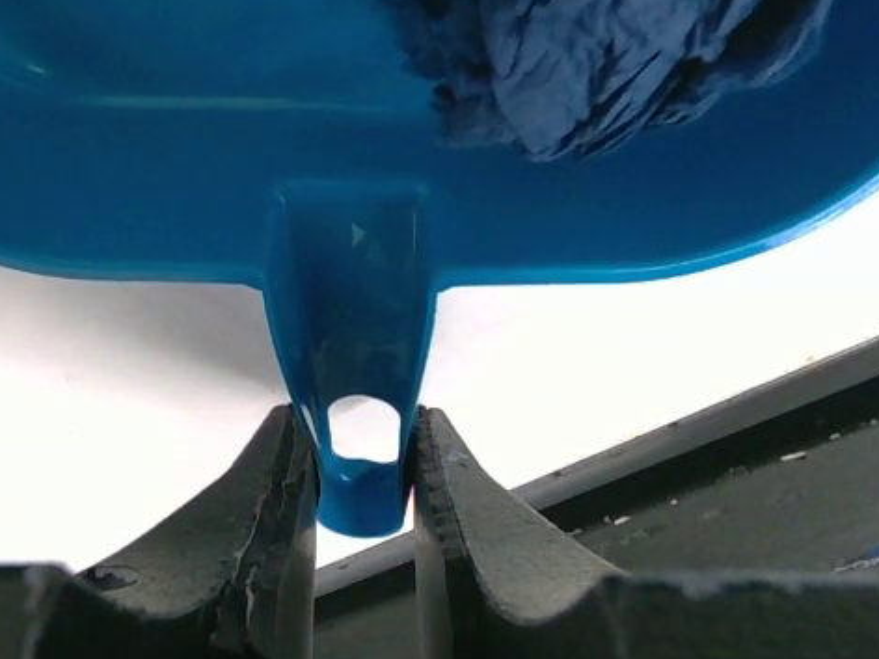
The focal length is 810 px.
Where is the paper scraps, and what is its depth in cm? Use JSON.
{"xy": [622, 2], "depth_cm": 8.6}
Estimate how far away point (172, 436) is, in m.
0.169
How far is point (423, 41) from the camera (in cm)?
10.0
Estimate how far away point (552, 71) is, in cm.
9.2
